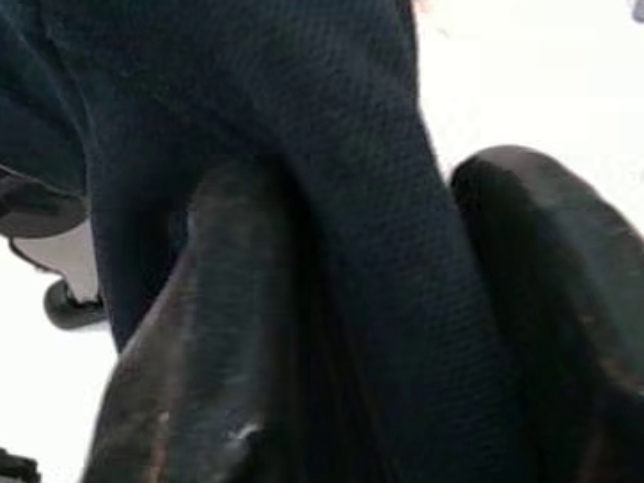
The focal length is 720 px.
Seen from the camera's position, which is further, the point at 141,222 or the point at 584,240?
the point at 141,222

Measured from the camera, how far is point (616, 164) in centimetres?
87.0

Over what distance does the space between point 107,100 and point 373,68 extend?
0.038 m

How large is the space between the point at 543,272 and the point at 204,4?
4.4 centimetres

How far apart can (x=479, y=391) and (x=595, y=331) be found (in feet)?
0.048

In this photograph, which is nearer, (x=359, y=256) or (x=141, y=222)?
(x=359, y=256)

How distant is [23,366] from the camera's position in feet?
2.626

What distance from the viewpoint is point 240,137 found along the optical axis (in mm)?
86

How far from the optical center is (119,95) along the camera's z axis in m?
0.090

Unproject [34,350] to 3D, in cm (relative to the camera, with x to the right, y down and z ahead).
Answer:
(-32.5, 12.4, 80.7)

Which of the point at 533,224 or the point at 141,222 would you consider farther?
the point at 141,222

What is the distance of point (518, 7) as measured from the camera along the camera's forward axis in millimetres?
956

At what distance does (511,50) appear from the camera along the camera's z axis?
0.933m

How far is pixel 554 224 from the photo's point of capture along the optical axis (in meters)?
0.067

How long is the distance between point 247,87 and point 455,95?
2.855ft

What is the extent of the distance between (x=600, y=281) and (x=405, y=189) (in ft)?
0.066

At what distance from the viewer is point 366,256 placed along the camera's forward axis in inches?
2.82

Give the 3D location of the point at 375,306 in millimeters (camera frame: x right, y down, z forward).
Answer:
(6, 7, 73)

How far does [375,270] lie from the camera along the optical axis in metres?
0.072

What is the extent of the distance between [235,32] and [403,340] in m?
0.036

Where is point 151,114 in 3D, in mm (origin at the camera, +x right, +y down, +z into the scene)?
(-22, -16, 91)
